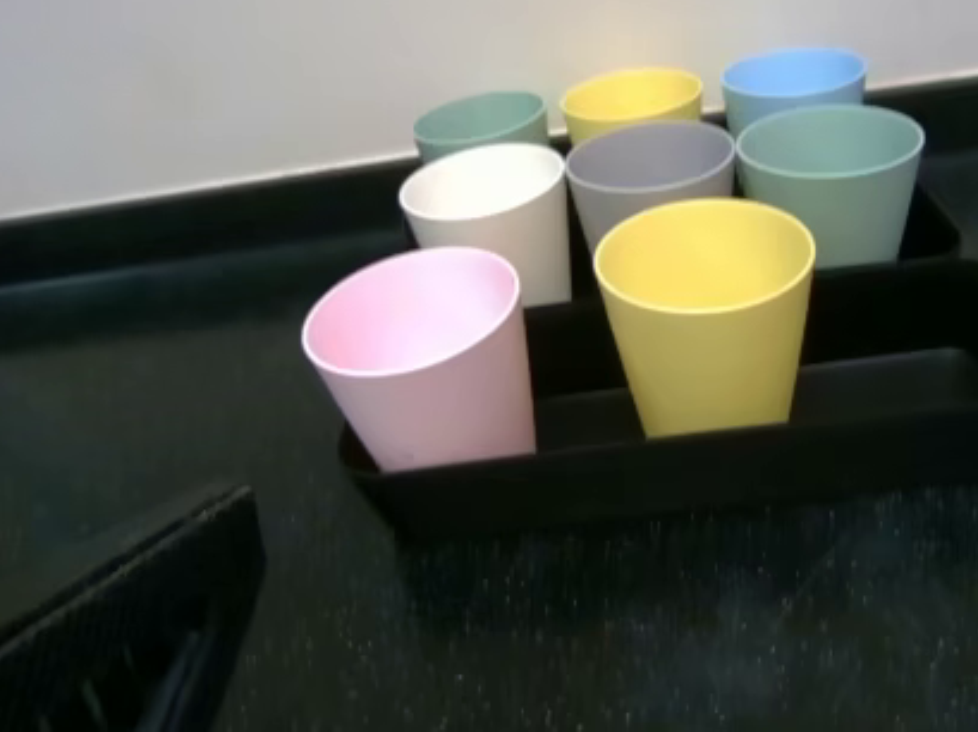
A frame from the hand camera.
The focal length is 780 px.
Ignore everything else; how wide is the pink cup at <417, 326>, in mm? It's about 72 mm across.
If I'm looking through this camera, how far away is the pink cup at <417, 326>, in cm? 31.4 cm.
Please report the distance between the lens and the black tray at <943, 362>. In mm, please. Close to 348 mm.
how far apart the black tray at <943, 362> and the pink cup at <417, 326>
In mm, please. They're about 233 mm apart.
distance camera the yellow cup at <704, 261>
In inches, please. 12.7 in from the camera.
